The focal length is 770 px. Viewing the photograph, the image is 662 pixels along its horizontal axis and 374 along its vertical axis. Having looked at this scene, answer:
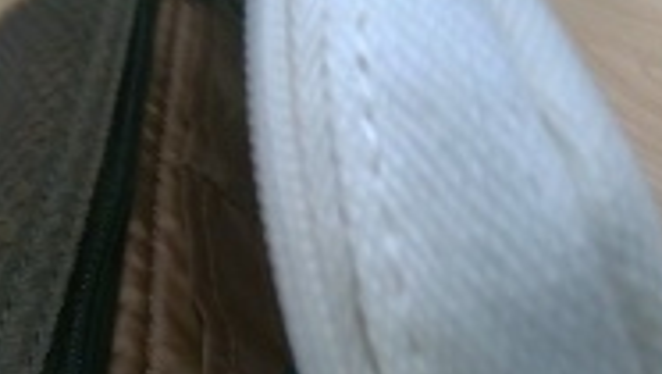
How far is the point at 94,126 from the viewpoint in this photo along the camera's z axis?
0.446 feet

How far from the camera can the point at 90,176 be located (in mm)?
123

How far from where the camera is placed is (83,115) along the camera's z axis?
14.1 cm

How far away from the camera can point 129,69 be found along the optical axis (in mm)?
153

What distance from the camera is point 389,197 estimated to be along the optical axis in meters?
0.07

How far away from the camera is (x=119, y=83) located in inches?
5.77

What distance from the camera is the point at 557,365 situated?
62 mm

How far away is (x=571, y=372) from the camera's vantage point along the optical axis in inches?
2.44
